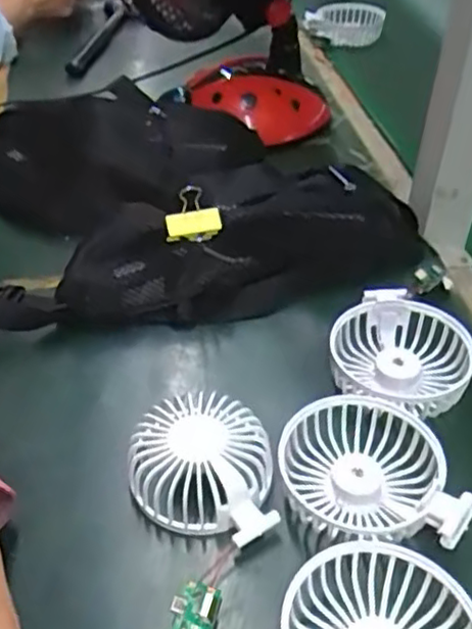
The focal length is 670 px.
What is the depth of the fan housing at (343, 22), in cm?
89.9
